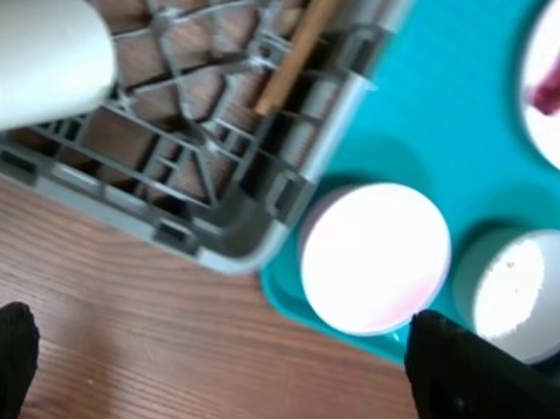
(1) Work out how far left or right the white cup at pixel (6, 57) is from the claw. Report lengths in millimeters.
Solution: left by 100 millimeters
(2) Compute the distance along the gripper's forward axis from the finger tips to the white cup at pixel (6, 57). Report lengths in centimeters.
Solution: 14.0 centimeters
